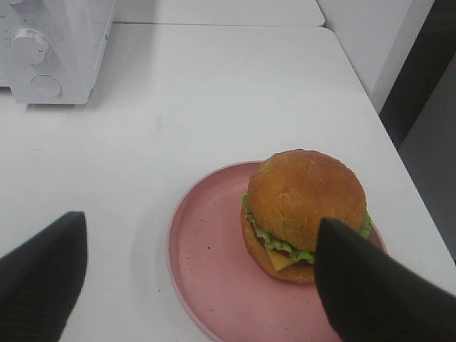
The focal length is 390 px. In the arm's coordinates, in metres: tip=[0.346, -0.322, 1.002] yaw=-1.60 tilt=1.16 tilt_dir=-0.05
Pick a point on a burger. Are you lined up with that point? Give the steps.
Burger: pixel (305, 214)
Spot straight below the gripper: below the picture
Error right in the picture ≈ 0.090 m
Error up in the picture ≈ 0.117 m
Picture right, in the arm's axes = (cos(yaw), sin(yaw)) = (cos(-1.60), sin(-1.60)) = (-0.029, -1.000)
Picture up, in the arm's axes = (-sin(yaw), cos(yaw)) = (1.000, -0.029)
Move = error right × picture right + error up × picture up = 0.090 × (-0.029, -1.000) + 0.117 × (1.000, -0.029) = (0.114, -0.093) m
Target = tip + move = (0.346, -0.322) + (0.114, -0.093) = (0.460, -0.415) m
Distance to move = √(0.114² + (-0.093)²) = 0.147 m
Lined up (within 0.02 m)? 0.147 ≥ 0.02, so no
